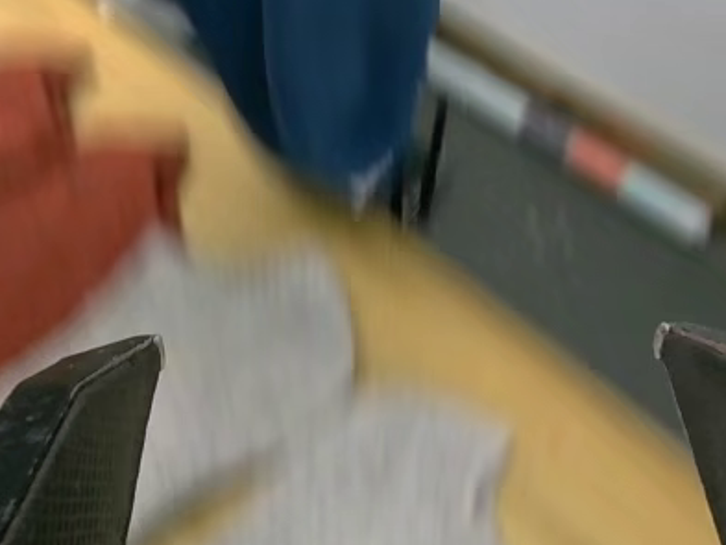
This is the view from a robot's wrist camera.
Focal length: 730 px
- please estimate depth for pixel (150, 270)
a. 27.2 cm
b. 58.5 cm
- a. 27.2 cm
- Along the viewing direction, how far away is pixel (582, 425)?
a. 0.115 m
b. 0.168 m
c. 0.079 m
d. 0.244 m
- d. 0.244 m
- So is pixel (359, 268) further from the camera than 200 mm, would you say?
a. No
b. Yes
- b. Yes
